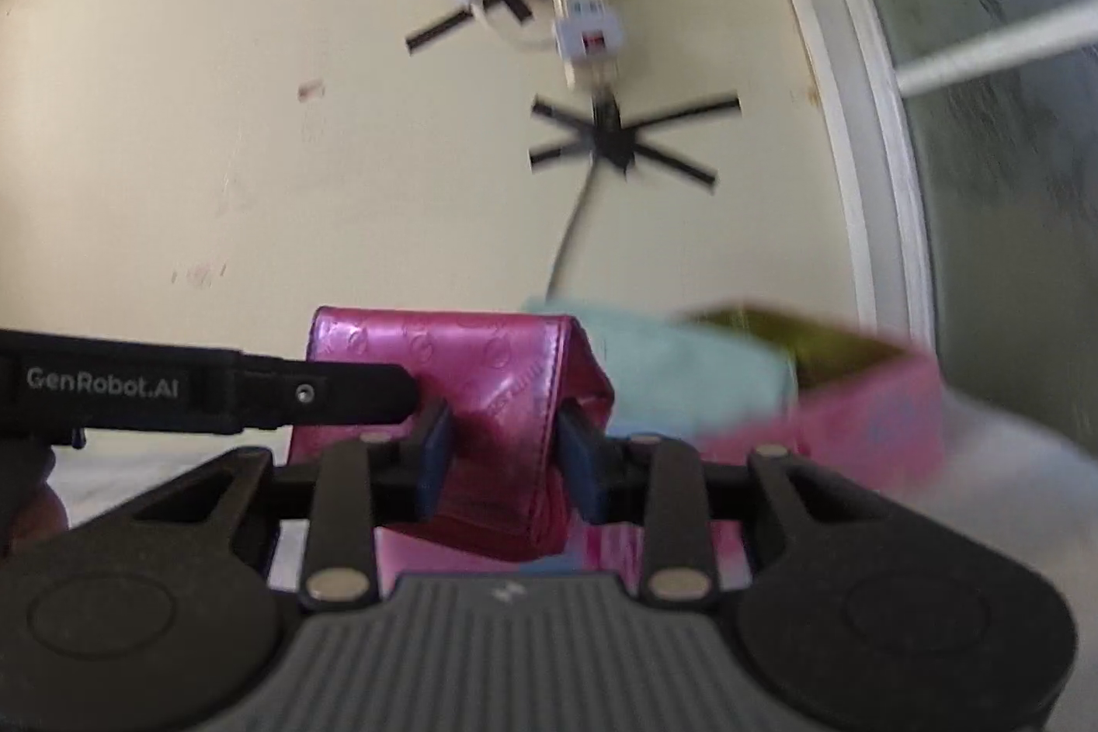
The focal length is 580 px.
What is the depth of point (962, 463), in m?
0.234
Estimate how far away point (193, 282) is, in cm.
62.3
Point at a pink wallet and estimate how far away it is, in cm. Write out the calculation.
Position in the image: (505, 373)
Endpoints: (455, 548), (462, 313)
Span in the image = √((462 - 455)² + (548 - 313)²) = 235 px
Physical span ≈ 6.1 cm
Distance = focal length · physical span / span in the image = 580 · 6.1 / 235 = 15.1 cm
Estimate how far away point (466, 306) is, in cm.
60.5
